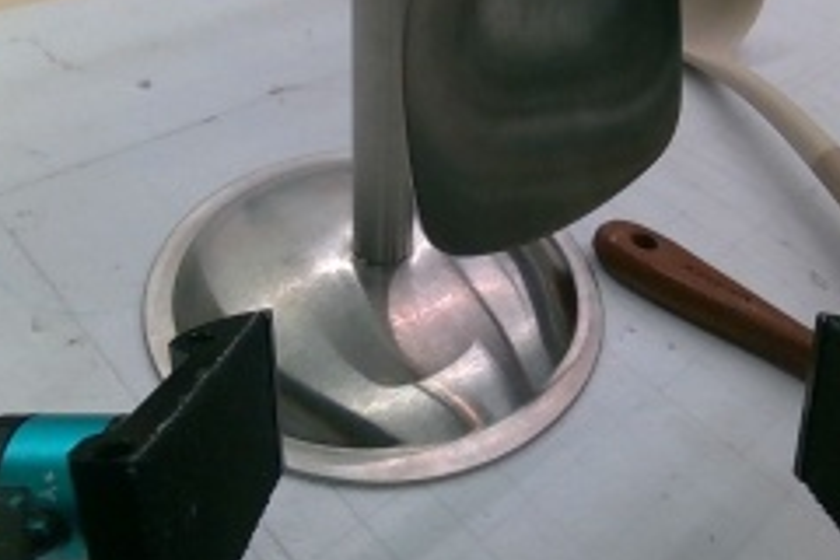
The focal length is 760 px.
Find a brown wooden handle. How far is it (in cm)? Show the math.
Location: (642, 260)
Edges: (690, 320), (719, 272)
Apparent size = sqrt((719 - 690)^2 + (320 - 272)^2) = 56 px
Physical size: about 1.9 cm
Distance = focal length * physical size / apparent size = 760 * 1.9 / 56 = 25.8 cm
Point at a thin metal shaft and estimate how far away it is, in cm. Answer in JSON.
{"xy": [386, 180], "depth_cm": 21.4}
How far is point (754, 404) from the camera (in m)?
0.240
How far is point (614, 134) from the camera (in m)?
0.184
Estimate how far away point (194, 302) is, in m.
0.240
